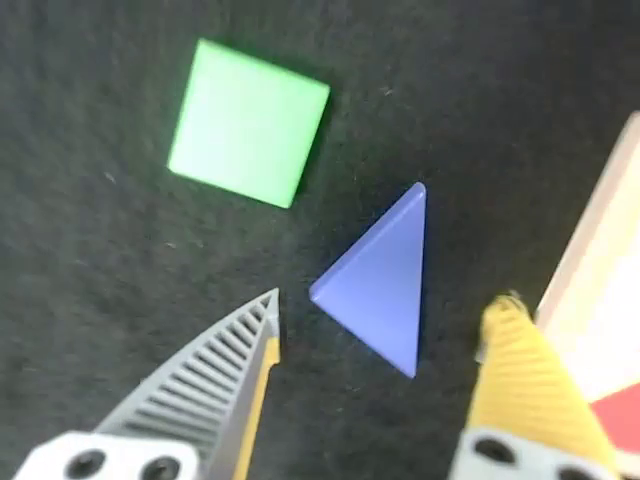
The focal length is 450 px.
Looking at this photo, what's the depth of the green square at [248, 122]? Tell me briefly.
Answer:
116 millimetres.
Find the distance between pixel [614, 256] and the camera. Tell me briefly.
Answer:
Approximately 137 millimetres.
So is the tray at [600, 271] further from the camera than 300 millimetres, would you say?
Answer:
No.
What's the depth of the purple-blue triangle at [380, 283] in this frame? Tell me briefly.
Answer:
Looks like 137 millimetres.
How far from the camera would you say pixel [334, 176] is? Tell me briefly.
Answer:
Looks like 131 millimetres.
